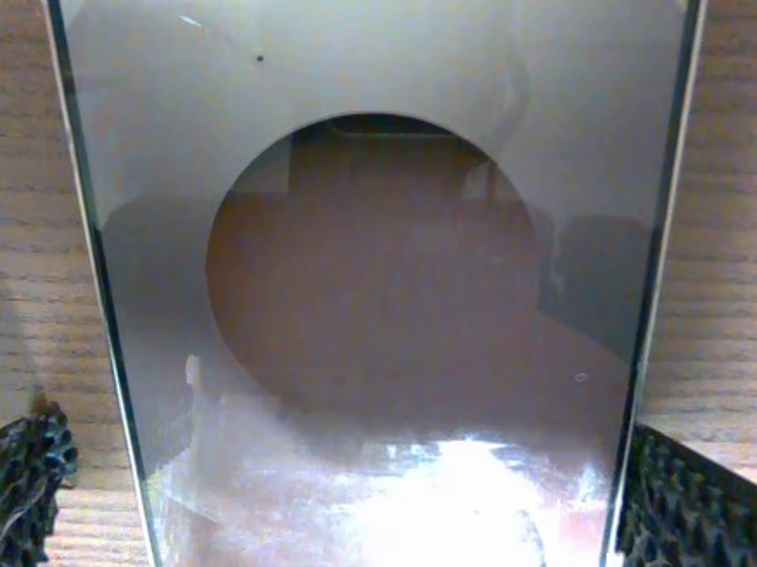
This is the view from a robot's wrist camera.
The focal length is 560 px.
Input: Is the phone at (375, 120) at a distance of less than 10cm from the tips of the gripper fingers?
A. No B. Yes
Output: B.
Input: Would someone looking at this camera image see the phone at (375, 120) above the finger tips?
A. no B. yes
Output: B.
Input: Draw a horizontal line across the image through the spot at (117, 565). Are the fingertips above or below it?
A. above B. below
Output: A.
